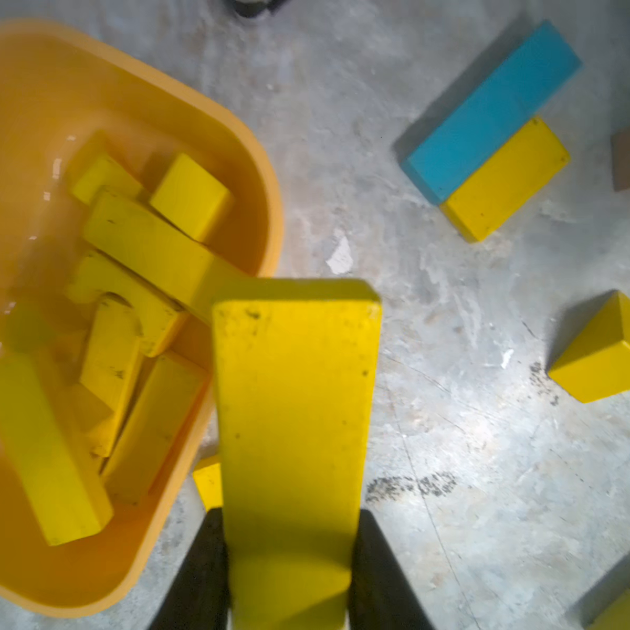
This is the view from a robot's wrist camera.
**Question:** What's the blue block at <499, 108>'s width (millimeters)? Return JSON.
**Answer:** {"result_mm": 29}

